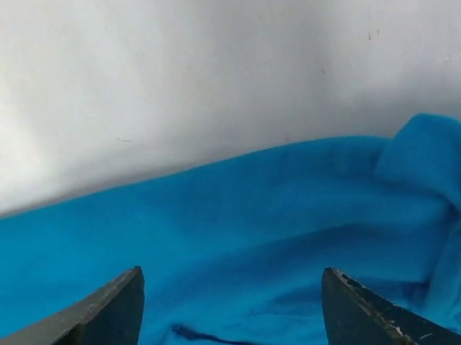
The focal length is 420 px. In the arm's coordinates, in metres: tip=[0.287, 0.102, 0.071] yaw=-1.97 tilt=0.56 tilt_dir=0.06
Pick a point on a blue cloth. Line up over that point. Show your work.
Blue cloth: at (234, 239)
Where the gripper would land: (261, 220)
Gap right in the image ≈ -0.014 m
Gap up in the image ≈ -0.011 m
Image right, in the arm's axes = (cos(yaw), sin(yaw)) = (cos(-1.97), sin(-1.97)) = (-0.389, -0.921)
Image up, in the arm's axes = (-sin(yaw), cos(yaw)) = (0.921, -0.389)
Move = gap right × image right + gap up × image up = -0.014 × (-0.389, -0.921) + (-0.011) × (0.921, -0.389) = (-0.005, 0.017) m
Goal = tip + move = (0.287, 0.102) + (-0.005, 0.017) = (0.282, 0.119) m
Distance to move = √((-0.005)² + 0.017²) = 0.018 m
Lined up already (within 0.02 m)? 0.018 < 0.02, so yes
